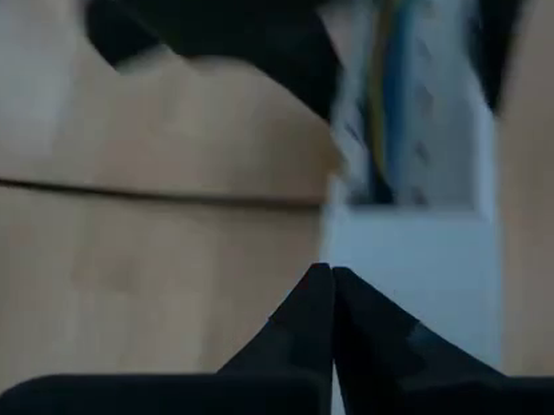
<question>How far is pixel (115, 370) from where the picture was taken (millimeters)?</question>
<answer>~229 millimeters.</answer>
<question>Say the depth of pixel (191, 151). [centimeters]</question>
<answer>~26.3 centimeters.</answer>
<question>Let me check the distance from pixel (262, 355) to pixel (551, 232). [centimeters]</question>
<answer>~16.3 centimeters.</answer>
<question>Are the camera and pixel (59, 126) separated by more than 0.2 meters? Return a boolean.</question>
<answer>True</answer>
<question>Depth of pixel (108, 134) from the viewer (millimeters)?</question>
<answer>~296 millimeters.</answer>
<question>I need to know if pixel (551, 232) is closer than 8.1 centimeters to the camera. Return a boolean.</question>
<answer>False</answer>
